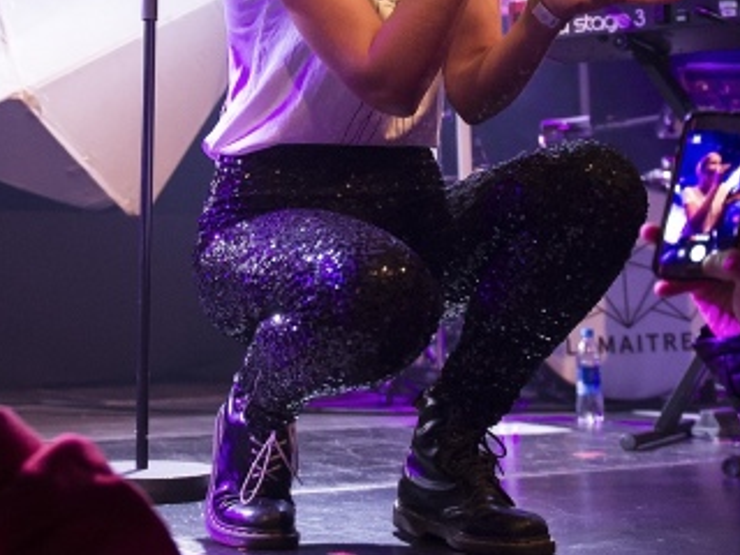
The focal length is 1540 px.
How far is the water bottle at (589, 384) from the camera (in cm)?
474.6
